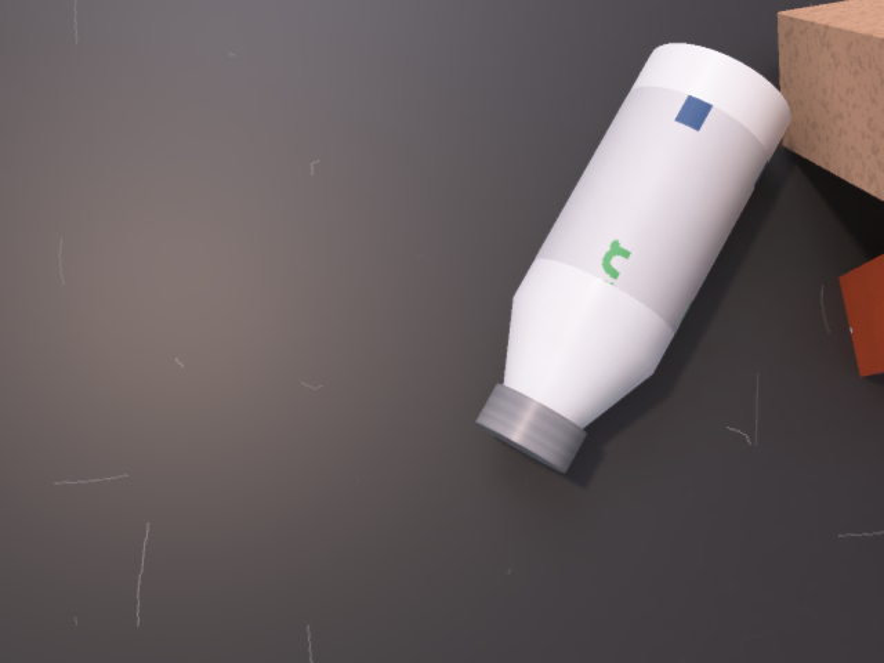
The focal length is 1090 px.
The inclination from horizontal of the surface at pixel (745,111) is 22°.
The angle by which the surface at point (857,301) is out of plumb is 0°.
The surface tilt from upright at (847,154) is 0°.
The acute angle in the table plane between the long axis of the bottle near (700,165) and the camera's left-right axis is 60°.
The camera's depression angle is 82°.
